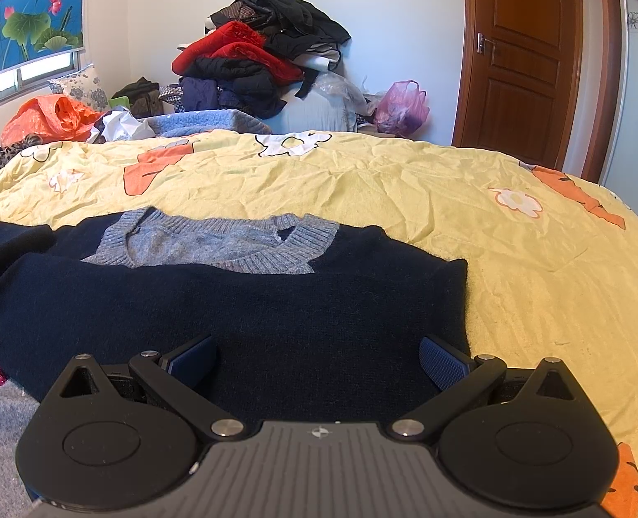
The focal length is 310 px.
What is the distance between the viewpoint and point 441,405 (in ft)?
0.206

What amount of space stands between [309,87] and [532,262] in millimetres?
1553

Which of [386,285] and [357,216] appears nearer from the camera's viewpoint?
[386,285]

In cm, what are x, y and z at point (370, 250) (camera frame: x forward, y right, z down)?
(19.9, 3.3, -0.6)

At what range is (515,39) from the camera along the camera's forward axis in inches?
50.13

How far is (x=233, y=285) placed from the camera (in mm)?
165

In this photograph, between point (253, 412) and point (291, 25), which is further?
point (291, 25)

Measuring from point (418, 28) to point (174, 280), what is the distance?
2084 millimetres

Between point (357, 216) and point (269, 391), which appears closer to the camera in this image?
point (269, 391)

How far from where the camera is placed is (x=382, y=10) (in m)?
1.434

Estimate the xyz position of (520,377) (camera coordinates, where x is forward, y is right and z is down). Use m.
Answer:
(0.074, 0.062, 0.036)

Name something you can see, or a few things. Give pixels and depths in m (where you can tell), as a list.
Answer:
- pink bag [401, 105]: 1.524 m
- small navy sweater [257, 315]: 0.150 m
- grey rug [9, 419]
- yellow bedspread [405, 188]: 0.280 m
- orange bag [50, 113]
- grey knit collar [224, 249]: 0.199 m

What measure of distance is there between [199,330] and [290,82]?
1587 mm

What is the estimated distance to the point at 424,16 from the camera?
1.395m

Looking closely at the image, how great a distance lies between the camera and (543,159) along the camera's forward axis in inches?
66.02

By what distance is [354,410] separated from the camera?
108 millimetres

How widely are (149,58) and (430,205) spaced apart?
273.7 cm

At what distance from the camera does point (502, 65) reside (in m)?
1.410
